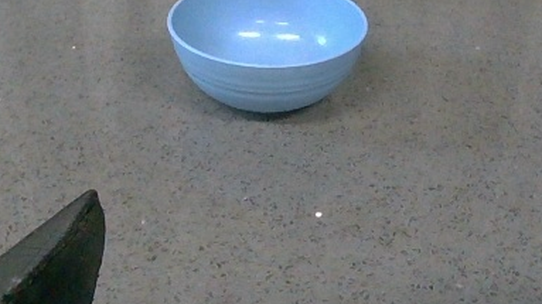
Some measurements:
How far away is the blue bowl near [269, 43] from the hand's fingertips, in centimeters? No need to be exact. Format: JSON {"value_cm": 35}
